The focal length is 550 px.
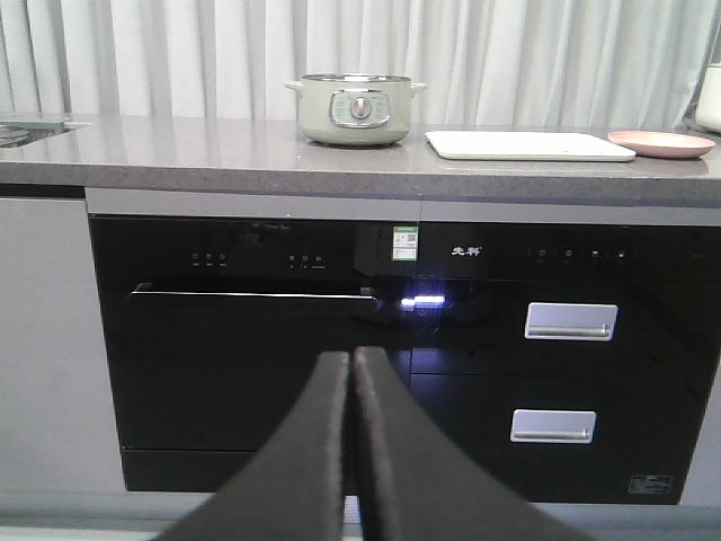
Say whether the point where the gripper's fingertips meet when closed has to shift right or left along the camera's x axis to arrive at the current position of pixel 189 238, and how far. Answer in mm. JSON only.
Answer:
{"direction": "left", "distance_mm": 268}

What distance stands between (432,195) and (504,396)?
1.418 feet

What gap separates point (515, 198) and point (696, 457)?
2.310 ft

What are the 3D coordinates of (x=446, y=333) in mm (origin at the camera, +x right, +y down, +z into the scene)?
(186, 161, 1031)

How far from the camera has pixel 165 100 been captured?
157.8 cm

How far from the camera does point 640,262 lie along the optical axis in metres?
1.01

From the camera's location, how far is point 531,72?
1504mm

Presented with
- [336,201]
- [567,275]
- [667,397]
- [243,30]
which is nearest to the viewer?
[336,201]

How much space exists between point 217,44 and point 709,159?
3.845ft

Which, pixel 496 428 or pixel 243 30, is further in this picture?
pixel 243 30

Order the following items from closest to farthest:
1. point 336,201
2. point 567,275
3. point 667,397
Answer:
point 336,201, point 567,275, point 667,397

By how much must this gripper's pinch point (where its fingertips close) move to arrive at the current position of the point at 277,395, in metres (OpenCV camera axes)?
(-0.131, 0.256, 0.954)

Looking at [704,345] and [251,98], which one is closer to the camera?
[704,345]

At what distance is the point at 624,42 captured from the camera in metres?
1.47

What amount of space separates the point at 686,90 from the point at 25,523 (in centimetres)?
192.7

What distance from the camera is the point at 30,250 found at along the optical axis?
100.4cm

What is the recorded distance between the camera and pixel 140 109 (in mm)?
1571

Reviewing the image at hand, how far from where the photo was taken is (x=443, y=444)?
0.259 ft

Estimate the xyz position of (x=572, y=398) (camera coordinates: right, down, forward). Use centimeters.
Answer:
(44.8, 30.1, 110.9)

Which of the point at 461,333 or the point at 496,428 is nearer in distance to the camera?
the point at 461,333

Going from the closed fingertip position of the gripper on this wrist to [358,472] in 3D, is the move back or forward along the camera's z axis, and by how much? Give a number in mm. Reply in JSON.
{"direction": "back", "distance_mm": 43}

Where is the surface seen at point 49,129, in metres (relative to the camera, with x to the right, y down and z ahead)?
(-0.700, -0.276, 1.331)

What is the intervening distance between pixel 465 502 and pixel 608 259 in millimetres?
1045

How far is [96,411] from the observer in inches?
43.39

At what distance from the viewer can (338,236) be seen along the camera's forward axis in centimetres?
96.4

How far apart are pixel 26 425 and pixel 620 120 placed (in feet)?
5.29

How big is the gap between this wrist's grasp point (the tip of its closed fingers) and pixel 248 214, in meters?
0.84
